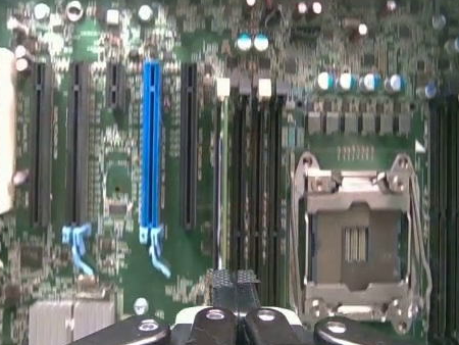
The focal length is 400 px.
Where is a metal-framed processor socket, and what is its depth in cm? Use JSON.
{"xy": [356, 240], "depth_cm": 22.8}
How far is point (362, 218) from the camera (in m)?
0.228
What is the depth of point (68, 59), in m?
0.227
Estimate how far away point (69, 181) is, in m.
0.221
